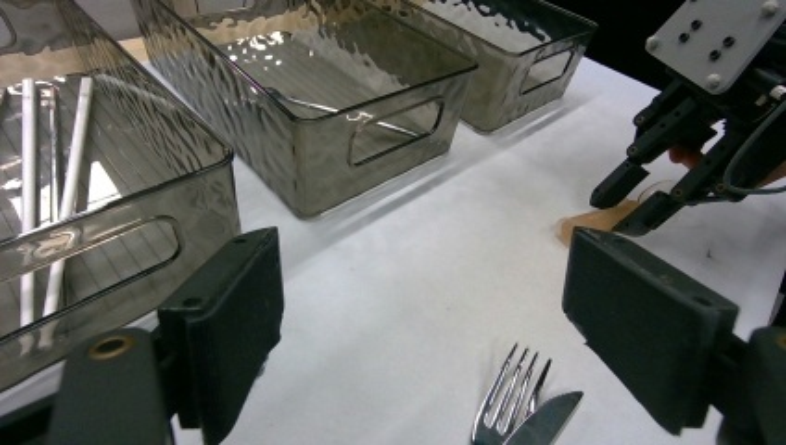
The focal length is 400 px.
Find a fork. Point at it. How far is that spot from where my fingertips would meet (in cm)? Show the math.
Where the fingertips would meet: pixel (427, 249), depth ≈ 11.4 cm
Fork: pixel (495, 419), depth ≈ 19.3 cm
Ahead = object depth - fingertip depth = 19.3 - 11.4 = 7.9 cm
Right of the fingertips ≈ 4.0 cm
Down from the fingertips ≈ 8.7 cm
Distance = √(ahead² + right² + down²) = √(7.9² + 4.0² + 8.7²) = 12.4 cm
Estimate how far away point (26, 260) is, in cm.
14.2
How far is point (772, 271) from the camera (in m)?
0.297
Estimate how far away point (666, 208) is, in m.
0.263
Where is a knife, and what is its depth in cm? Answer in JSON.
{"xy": [544, 421], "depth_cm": 19.3}
